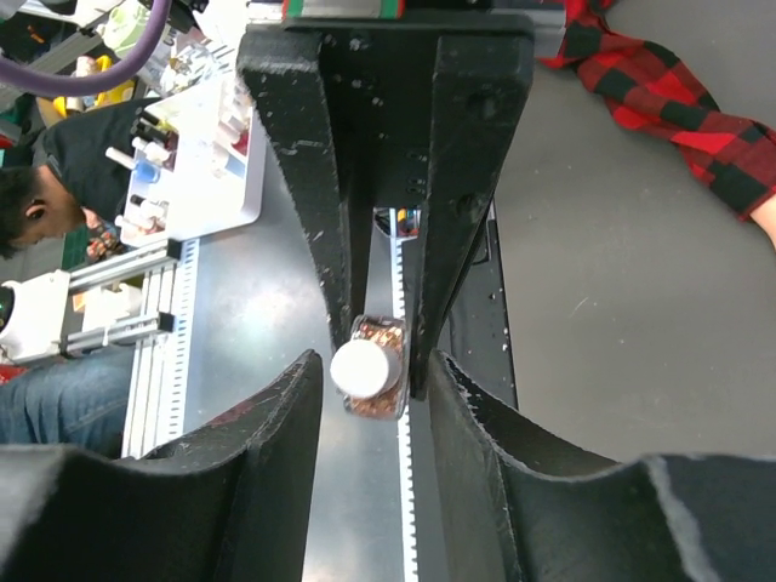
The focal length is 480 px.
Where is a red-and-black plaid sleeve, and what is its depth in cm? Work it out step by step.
Position in the image: (652, 96)
Endpoints: (642, 131), (690, 73)
Size in pixels = sqrt((690 - 642)**2 + (131 - 73)**2) = 75 px
True size ~ 7.1 cm
Distance from the camera = focal length * true size / size in pixels = 480 * 7.1 / 75 = 45.4 cm
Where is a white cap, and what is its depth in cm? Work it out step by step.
Position in the image: (365, 369)
Endpoints: (352, 395), (376, 344)
Size in pixels = sqrt((376 - 352)**2 + (395 - 344)**2) = 56 px
True size ~ 1.5 cm
Distance from the camera = focal length * true size / size in pixels = 480 * 1.5 / 56 = 12.9 cm
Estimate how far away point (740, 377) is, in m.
0.387
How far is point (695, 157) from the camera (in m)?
0.409
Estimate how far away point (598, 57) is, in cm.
47.5
